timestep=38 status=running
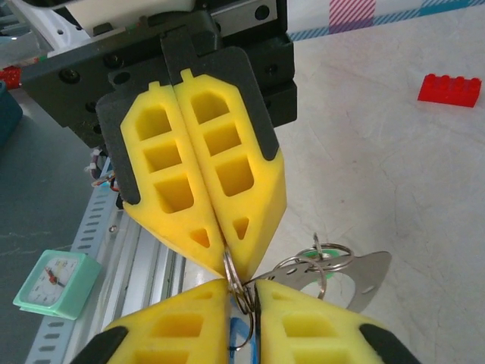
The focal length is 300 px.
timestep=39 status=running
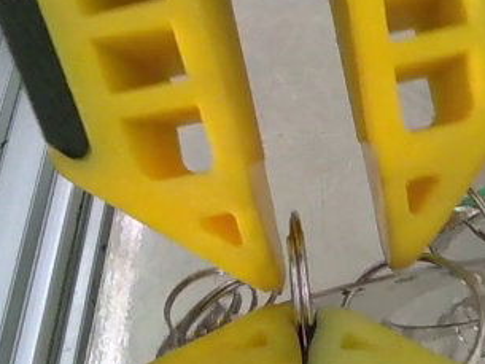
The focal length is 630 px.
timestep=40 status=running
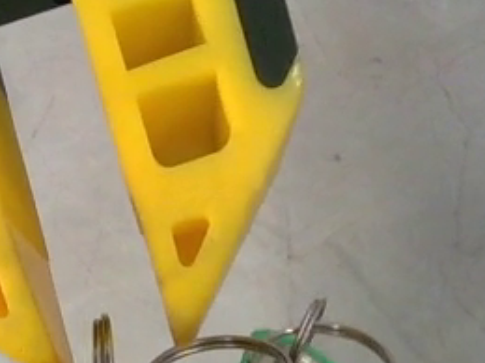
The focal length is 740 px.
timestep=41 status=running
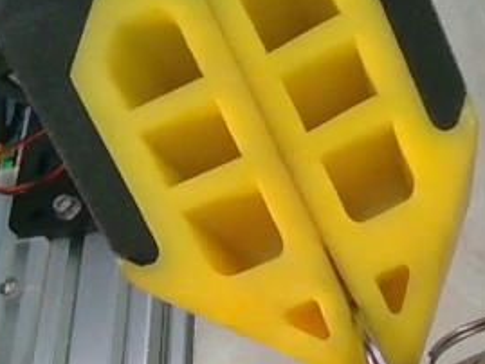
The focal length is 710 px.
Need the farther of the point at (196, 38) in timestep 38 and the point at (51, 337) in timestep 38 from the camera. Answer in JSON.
{"value": "point at (51, 337) in timestep 38"}

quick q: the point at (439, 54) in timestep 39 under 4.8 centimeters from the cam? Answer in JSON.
{"value": false}

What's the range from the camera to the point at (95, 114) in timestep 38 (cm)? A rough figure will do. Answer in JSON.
{"value_cm": 12}

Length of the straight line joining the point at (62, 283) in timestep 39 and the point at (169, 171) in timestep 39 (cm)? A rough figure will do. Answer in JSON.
{"value_cm": 23}

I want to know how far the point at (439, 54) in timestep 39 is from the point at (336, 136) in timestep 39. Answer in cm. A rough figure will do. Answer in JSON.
{"value_cm": 22}

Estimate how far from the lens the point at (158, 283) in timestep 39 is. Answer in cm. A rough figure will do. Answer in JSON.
{"value_cm": 30}

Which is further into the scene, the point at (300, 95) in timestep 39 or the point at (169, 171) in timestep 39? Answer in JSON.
{"value": "point at (300, 95) in timestep 39"}

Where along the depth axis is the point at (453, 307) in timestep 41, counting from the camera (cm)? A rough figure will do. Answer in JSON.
{"value_cm": 29}

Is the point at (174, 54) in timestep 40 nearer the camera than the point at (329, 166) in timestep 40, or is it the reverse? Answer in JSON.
{"value": "point at (174, 54) in timestep 40"}

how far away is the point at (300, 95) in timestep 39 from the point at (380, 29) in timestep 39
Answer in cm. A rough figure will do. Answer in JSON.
{"value_cm": 23}

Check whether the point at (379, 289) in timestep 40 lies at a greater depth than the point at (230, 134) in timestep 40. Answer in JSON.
{"value": true}

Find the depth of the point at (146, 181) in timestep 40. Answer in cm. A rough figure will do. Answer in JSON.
{"value_cm": 9}

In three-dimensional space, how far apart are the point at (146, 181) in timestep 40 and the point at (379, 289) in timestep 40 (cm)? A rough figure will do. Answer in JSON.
{"value_cm": 23}

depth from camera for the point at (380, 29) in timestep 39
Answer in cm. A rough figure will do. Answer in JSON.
{"value_cm": 8}

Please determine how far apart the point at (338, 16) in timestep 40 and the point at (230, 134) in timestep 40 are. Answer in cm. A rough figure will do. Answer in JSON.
{"value_cm": 31}

